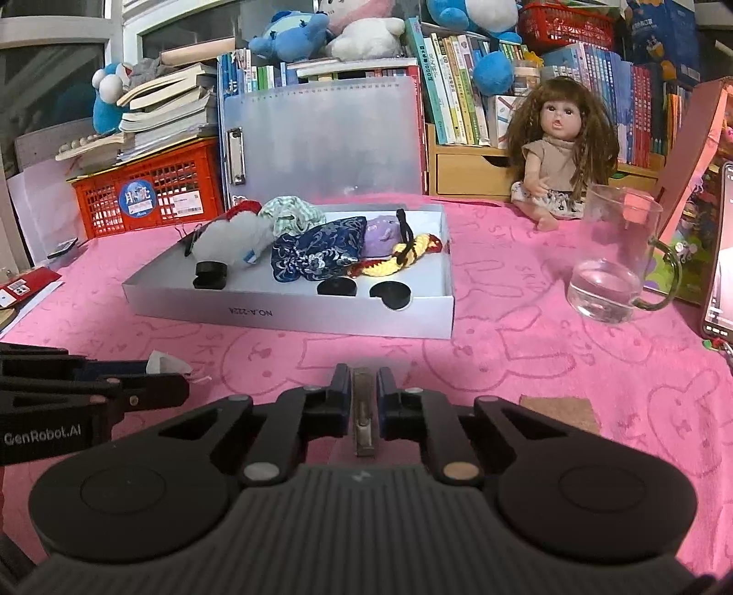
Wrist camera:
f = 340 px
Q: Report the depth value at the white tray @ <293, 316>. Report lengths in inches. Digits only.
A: 10
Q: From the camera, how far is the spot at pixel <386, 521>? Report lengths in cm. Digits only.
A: 4
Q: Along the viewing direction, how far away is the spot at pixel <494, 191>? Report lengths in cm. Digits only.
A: 54
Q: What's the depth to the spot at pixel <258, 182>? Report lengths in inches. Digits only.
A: 21
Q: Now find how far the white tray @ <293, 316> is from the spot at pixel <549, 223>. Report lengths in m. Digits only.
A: 0.36
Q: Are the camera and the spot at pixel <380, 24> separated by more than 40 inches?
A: no
